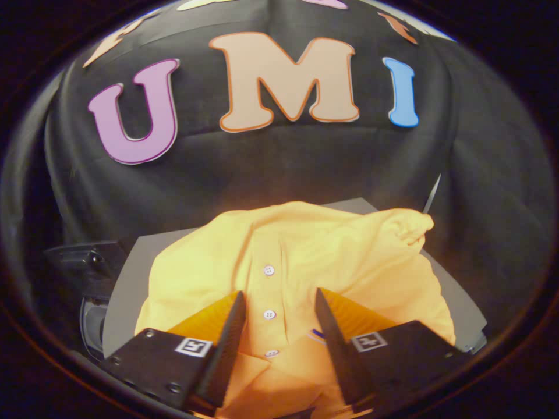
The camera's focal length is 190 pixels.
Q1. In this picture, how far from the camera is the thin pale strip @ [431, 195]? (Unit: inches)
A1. ~28.6 inches

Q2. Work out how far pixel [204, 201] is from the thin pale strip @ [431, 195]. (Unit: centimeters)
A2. ~98.8 centimeters

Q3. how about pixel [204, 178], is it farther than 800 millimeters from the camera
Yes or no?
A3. no

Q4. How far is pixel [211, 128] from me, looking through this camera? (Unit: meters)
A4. ~0.362 meters

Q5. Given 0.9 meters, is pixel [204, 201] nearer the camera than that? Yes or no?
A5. yes

